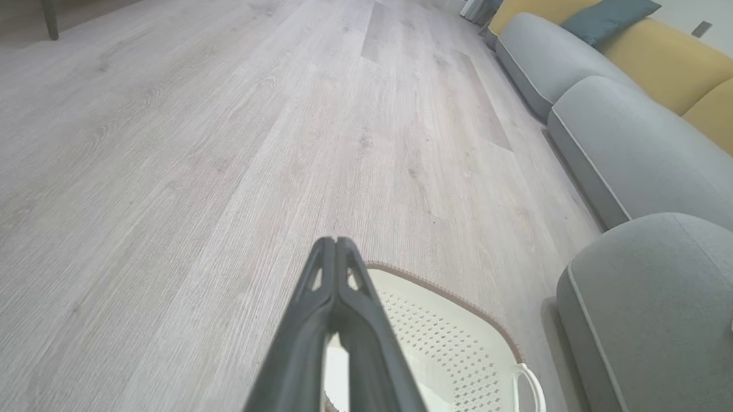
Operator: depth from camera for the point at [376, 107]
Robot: about 125.5cm
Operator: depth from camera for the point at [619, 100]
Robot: about 144.2cm
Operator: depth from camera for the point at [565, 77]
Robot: about 180.3cm
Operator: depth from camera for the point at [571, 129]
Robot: about 161.1cm
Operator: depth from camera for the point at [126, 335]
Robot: about 44.2cm
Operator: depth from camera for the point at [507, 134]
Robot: about 161.6cm
